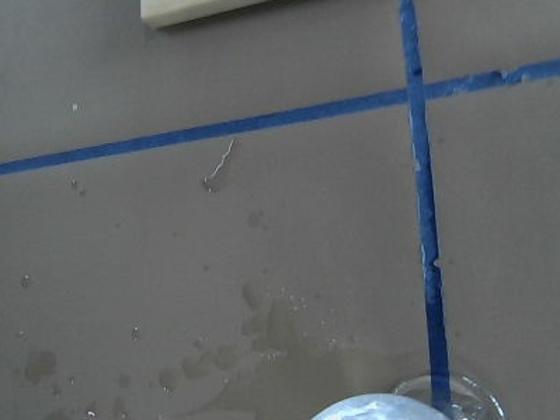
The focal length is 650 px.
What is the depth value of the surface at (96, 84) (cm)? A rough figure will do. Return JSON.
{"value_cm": 50}

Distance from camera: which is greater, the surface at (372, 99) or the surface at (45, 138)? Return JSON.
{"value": "surface at (45, 138)"}

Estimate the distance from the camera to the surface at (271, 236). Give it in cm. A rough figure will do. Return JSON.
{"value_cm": 42}

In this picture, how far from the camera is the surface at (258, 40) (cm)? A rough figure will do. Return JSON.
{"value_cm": 45}

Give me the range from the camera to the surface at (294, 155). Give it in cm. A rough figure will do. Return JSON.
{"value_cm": 43}

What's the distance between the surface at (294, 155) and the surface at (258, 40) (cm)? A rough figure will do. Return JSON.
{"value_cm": 9}

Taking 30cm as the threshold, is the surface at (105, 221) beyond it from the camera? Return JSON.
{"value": true}

